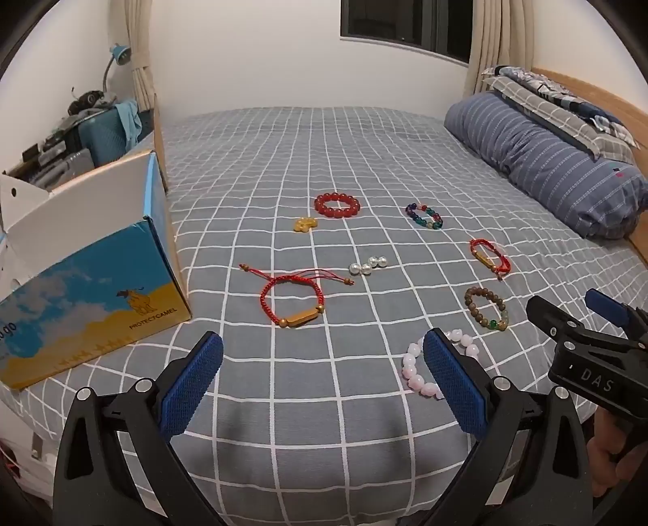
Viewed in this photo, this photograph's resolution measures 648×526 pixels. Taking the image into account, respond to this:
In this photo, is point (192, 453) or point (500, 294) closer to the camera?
point (192, 453)

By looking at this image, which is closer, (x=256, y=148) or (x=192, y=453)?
(x=192, y=453)

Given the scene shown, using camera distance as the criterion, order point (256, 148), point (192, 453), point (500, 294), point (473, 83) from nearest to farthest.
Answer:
point (192, 453), point (500, 294), point (256, 148), point (473, 83)

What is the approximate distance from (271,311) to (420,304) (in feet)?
0.486

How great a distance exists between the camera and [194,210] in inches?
14.32

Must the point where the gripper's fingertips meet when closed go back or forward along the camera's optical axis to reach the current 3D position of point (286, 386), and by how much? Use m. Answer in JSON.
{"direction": "forward", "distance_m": 0.041}

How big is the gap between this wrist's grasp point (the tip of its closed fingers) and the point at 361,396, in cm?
7.7

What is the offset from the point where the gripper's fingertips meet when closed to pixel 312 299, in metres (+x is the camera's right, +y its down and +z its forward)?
(-0.009, -0.002, 0.113)

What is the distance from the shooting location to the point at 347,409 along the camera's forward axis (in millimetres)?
158

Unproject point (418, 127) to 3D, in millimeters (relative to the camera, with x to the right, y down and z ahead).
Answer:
(419, -605, 910)

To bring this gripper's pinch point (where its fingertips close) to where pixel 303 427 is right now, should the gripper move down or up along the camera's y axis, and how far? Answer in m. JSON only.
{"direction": "down", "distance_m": 0.078}

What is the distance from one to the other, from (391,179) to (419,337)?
39.7 centimetres

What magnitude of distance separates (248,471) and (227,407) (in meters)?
0.053

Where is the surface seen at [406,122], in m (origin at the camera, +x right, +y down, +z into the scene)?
(0.374, -0.634, 0.925)

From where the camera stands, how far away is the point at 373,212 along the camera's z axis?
37.6cm

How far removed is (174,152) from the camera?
698mm

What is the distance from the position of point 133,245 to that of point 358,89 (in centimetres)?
122.1

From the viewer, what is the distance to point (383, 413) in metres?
0.154

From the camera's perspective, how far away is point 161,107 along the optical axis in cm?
91.6

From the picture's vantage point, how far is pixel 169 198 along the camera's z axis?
0.415m

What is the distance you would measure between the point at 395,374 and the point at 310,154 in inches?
23.05

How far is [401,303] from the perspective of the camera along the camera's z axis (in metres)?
0.238

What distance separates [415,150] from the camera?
2.399ft

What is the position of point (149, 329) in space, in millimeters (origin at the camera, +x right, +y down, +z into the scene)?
(-164, 60, 190)

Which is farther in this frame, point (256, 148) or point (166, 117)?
point (166, 117)

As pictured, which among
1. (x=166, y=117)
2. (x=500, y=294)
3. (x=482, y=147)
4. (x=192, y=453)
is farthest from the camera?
(x=166, y=117)

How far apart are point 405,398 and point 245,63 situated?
4.376 ft
